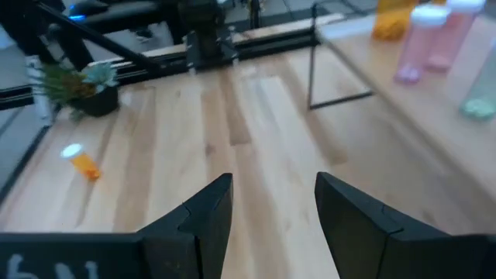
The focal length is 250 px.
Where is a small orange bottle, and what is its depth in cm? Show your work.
Location: (73, 153)
Endpoints: (67, 146), (97, 177)
Size in pixels = sqrt((97 - 67)^2 + (177 - 146)^2) = 43 px
Actual size: about 6.5 cm
Depth = focal length * actual size / size in pixels = 250 * 6.5 / 43 = 37.8 cm
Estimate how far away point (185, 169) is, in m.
0.393
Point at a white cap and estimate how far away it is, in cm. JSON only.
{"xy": [429, 15], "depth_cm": 20.2}
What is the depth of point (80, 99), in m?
0.476
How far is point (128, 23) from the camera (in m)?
0.852
